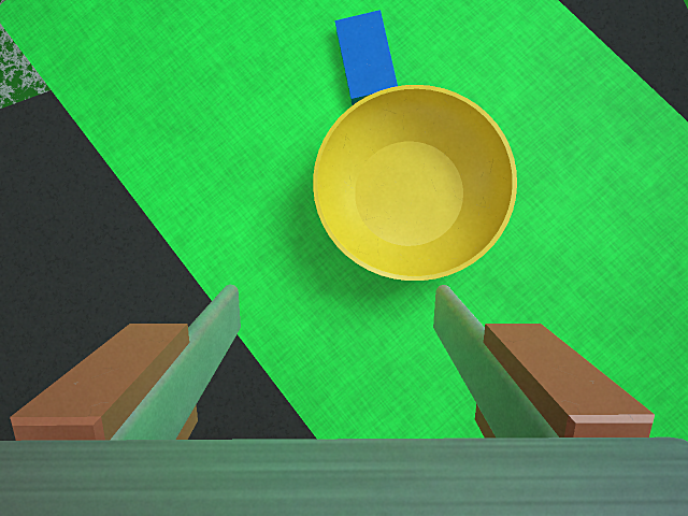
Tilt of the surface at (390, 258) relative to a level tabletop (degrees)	43 degrees
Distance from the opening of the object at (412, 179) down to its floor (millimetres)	28 mm
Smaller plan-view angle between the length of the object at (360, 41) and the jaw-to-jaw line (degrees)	79 degrees
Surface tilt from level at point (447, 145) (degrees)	35 degrees
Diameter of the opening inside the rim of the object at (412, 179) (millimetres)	117 mm
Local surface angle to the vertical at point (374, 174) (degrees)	90 degrees
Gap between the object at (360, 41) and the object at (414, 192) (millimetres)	23 mm
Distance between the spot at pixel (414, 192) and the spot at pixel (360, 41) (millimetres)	117 mm
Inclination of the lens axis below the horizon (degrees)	82 degrees
